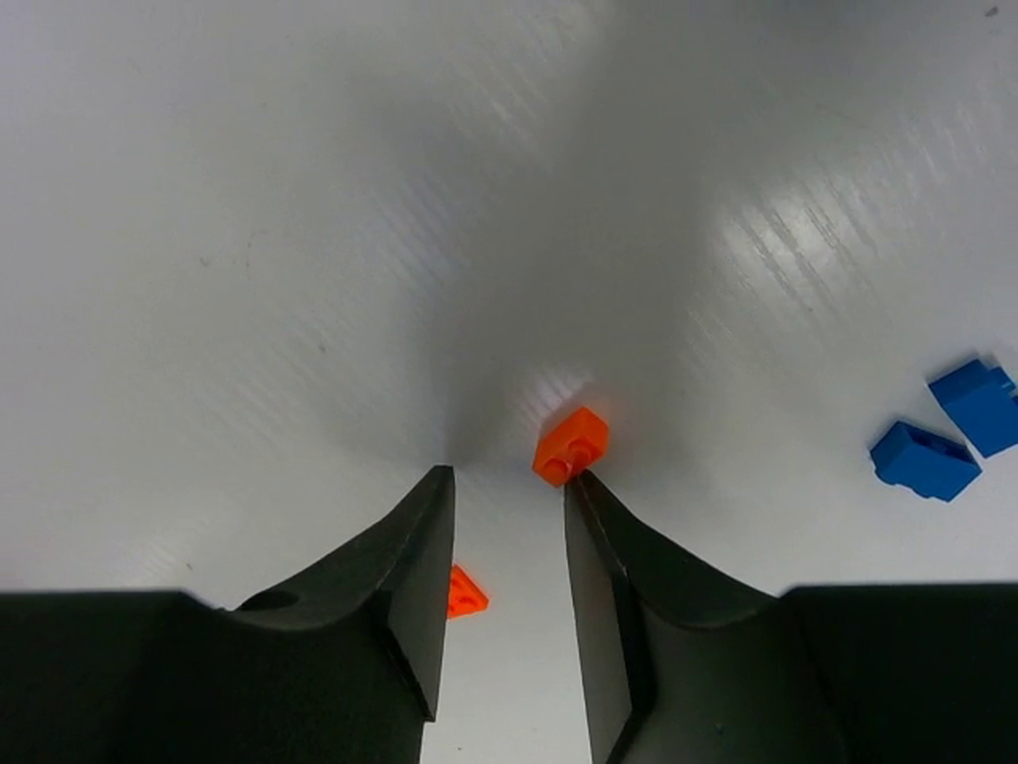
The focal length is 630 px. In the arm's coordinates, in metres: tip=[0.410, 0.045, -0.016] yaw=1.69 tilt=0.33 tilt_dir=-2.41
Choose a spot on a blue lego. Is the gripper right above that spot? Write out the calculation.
Blue lego: at (916, 460)
Spot straight below the gripper: (511, 472)
Error right in the image ≈ 0.083 m
Error up in the image ≈ 0.020 m
Image right, in the arm's axes = (cos(yaw), sin(yaw)) = (cos(1.69), sin(1.69)) = (-0.119, 0.993)
Image up, in the arm's axes = (-sin(yaw), cos(yaw)) = (-0.993, -0.119)
Move = error right × image right + error up × image up = 0.083 × (-0.119, 0.993) + 0.020 × (-0.993, -0.119) = (-0.030, 0.080) m
New position = tip + move = (0.410, 0.045) + (-0.030, 0.080) = (0.380, 0.125) m
Length of the move = √((-0.030)² + 0.080²) = 0.085 m
Lined up (within 0.02 m)? 0.085 ≥ 0.02, so no
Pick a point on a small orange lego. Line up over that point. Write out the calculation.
Small orange lego: at (578, 441)
Spot straight below the gripper: (511, 472)
Error right in the image ≈ 0.016 m
Error up in the image ≈ 0.016 m
Image right, in the arm's axes = (cos(yaw), sin(yaw)) = (cos(1.69), sin(1.69)) = (-0.119, 0.993)
Image up, in the arm's axes = (-sin(yaw), cos(yaw)) = (-0.993, -0.119)
Move = error right × image right + error up × image up = 0.016 × (-0.119, 0.993) + 0.016 × (-0.993, -0.119) = (-0.018, 0.014) m
New position = tip + move = (0.410, 0.045) + (-0.018, 0.014) = (0.392, 0.059) m
Length of the move = √((-0.018)² + 0.014²) = 0.023 m
Lined up already (within 0.02 m)? 0.023 ≥ 0.02, so no
